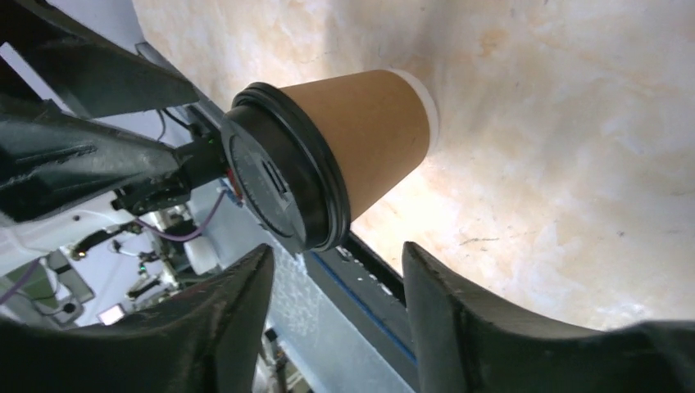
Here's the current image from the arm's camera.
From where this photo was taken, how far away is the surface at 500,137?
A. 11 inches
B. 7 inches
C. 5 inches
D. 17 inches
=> B.
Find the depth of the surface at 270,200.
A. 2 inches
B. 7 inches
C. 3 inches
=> B.
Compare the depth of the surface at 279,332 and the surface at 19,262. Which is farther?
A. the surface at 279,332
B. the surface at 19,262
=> A.
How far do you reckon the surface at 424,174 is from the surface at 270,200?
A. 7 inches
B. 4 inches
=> B.
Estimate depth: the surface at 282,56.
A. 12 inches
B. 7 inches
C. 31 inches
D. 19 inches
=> A.
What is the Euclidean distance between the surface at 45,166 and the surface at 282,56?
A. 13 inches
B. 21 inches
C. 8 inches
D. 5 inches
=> C.
